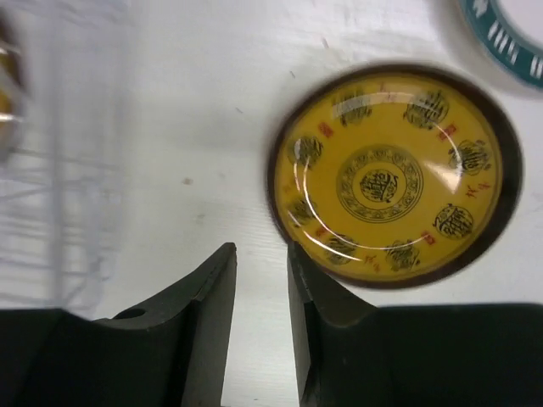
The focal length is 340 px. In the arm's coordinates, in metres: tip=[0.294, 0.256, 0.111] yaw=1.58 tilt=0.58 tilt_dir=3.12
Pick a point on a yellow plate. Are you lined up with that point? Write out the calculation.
Yellow plate: at (394, 175)
Spot straight below the gripper: (264, 196)
Offset right in the picture ~ 0.089 m
Offset up in the picture ~ 0.014 m
Picture right, in the arm's axes = (cos(yaw), sin(yaw)) = (cos(1.58), sin(1.58)) = (-0.009, 1.000)
Picture up, in the arm's axes = (-sin(yaw), cos(yaw)) = (-1.000, -0.009)
Move = offset right * picture right + offset up * picture up = 0.089 * (-0.009, 1.000) + 0.014 * (-1.000, -0.009) = (-0.015, 0.089) m
New position = tip + move = (0.294, 0.256) + (-0.015, 0.089) = (0.279, 0.345) m
Distance to move = sqrt((-0.015)**2 + 0.089**2) = 0.090 m
Lined up (within 0.02 m)? 0.090 >= 0.02, so no
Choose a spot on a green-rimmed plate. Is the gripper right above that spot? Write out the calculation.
Green-rimmed plate: at (507, 25)
Spot straight below the gripper: (264, 196)
Offset right in the picture ~ 0.145 m
Offset up in the picture ~ 0.104 m
Picture right, in the arm's axes = (cos(yaw), sin(yaw)) = (cos(1.58), sin(1.58)) = (-0.009, 1.000)
Picture up, in the arm's axes = (-sin(yaw), cos(yaw)) = (-1.000, -0.009)
Move = offset right * picture right + offset up * picture up = 0.145 * (-0.009, 1.000) + 0.104 * (-1.000, -0.009) = (-0.105, 0.144) m
New position = tip + move = (0.294, 0.256) + (-0.105, 0.144) = (0.189, 0.400) m
Distance to move = sqrt((-0.105)**2 + 0.144**2) = 0.178 m
Lined up (within 0.02 m)? 0.178 >= 0.02, so no
